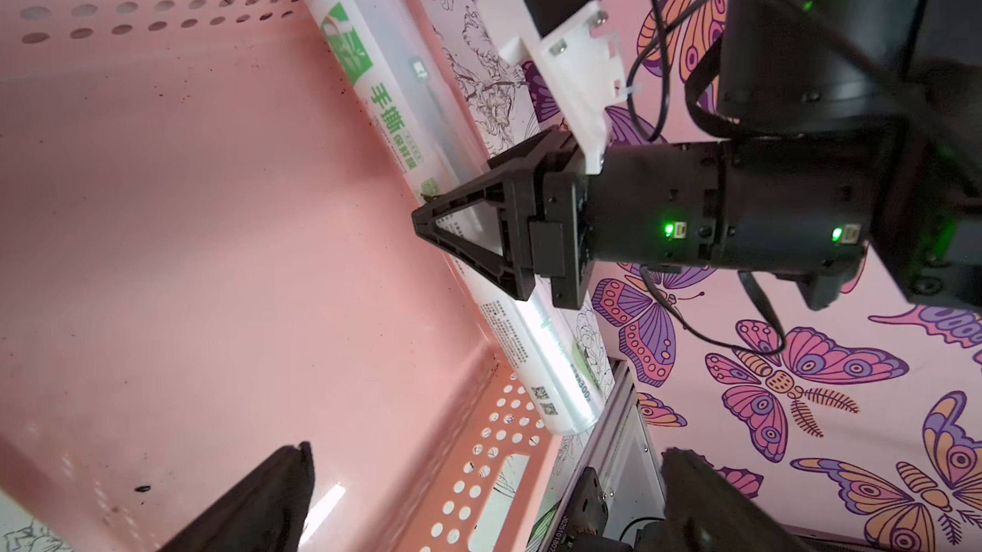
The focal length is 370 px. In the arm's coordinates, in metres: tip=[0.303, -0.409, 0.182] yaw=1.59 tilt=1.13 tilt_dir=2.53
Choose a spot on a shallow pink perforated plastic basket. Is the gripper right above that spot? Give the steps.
Shallow pink perforated plastic basket: at (218, 307)
Spot straight below the gripper: (240, 436)
Error right in the image ≈ -0.023 m
Error up in the image ≈ 0.058 m
Image right, in the arm's axes = (cos(yaw), sin(yaw)) = (cos(1.59), sin(1.59)) = (-0.019, 1.000)
Image up, in the arm's axes = (-sin(yaw), cos(yaw)) = (-1.000, -0.019)
Move = error right × image right + error up × image up = -0.023 × (-0.019, 1.000) + 0.058 × (-1.000, -0.019) = (-0.058, -0.024) m
Goal = tip + move = (0.303, -0.409) + (-0.058, -0.024) = (0.245, -0.433) m
Distance to move = √((-0.058)² + (-0.024)²) = 0.063 m
Lined up (within 0.02 m)? 0.063 ≥ 0.02, so no
